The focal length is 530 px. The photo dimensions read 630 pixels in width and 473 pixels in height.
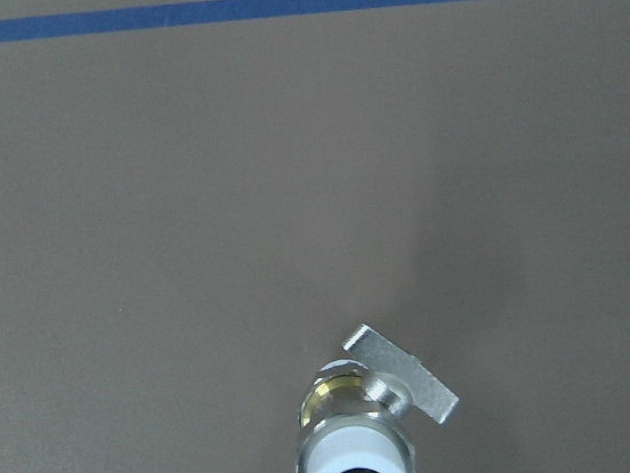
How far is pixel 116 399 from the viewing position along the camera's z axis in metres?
0.257

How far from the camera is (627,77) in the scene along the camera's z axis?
24.2cm

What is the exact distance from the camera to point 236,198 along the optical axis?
0.249m

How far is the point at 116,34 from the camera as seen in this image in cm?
24.4

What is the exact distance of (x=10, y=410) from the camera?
0.847 feet

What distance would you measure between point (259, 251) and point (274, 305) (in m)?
0.027

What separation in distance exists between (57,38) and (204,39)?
0.222 ft

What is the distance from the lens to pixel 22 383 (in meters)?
0.257

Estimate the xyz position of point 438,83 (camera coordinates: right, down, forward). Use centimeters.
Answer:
(5.7, -7.1, 24.4)

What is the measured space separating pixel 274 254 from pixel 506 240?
110 mm

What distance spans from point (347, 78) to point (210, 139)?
70mm

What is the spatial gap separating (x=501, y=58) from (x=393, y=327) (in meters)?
0.135

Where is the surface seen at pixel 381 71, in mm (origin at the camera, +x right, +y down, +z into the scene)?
(31, -76, 244)

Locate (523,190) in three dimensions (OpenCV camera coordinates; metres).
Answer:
(0.098, -0.022, 0.247)

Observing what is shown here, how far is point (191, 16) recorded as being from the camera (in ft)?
0.798

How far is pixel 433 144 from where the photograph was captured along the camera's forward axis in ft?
0.806

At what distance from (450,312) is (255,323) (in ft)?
0.306

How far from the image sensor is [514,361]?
0.253 m
